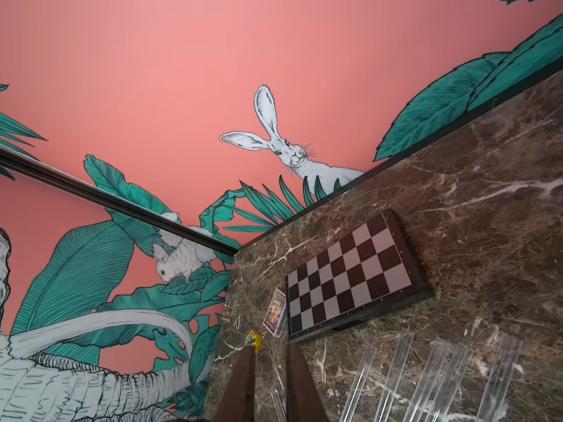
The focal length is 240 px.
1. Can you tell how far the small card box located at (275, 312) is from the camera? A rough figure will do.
56 centimetres
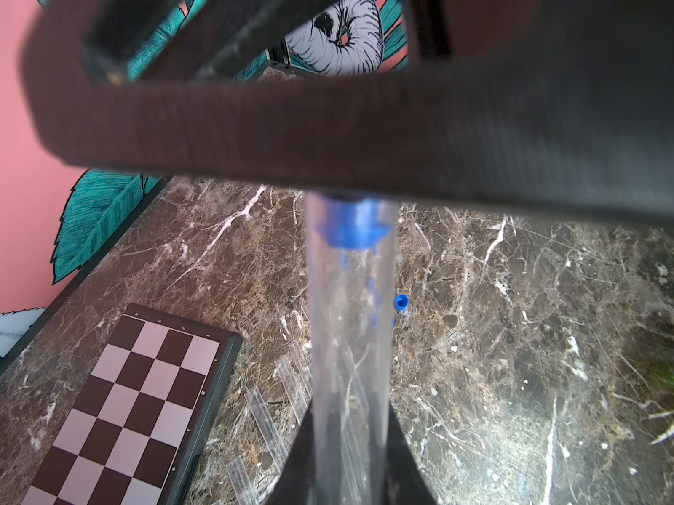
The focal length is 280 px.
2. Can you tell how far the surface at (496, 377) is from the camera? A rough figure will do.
32 centimetres
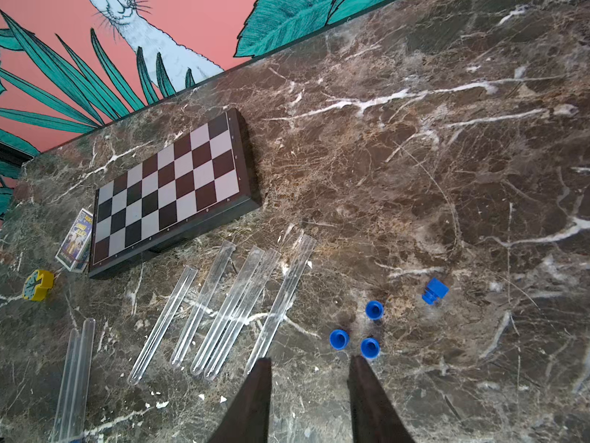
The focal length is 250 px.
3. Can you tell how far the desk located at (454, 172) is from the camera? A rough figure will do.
24 centimetres
